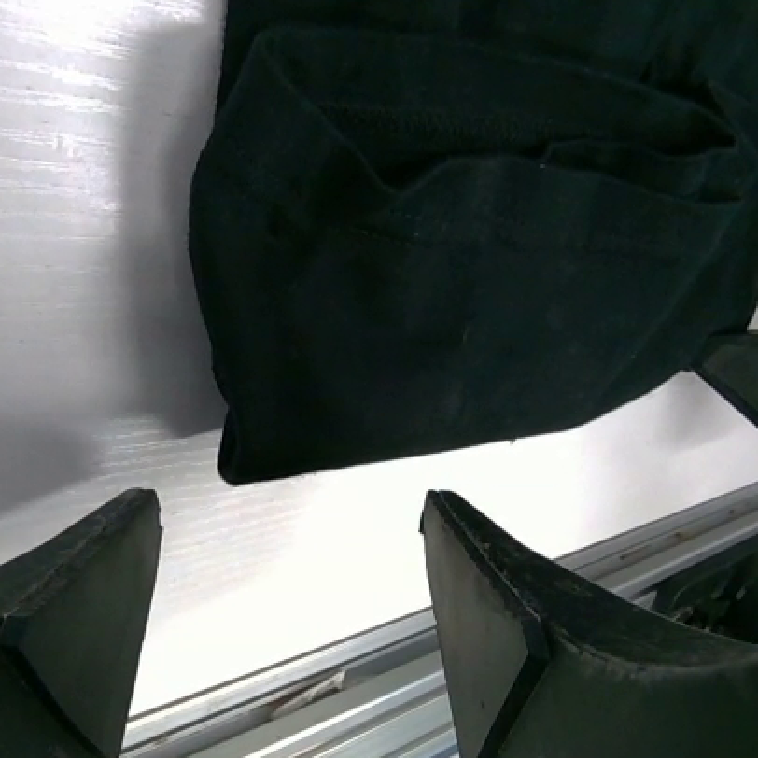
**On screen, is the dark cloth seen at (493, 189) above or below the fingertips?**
Above

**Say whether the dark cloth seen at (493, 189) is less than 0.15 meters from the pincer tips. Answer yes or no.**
Yes

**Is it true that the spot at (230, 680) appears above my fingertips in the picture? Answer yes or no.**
No

